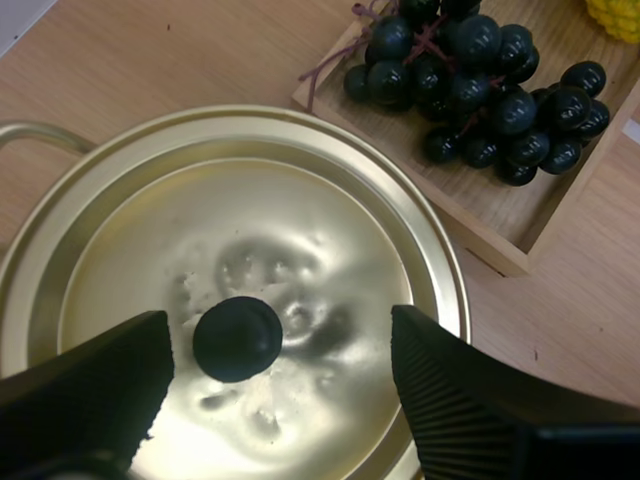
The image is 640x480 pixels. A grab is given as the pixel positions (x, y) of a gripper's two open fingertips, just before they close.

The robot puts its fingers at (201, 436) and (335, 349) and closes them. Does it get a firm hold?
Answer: No

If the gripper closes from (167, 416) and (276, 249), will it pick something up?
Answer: Yes

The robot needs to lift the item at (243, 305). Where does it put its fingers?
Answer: [[214, 446], [267, 239]]

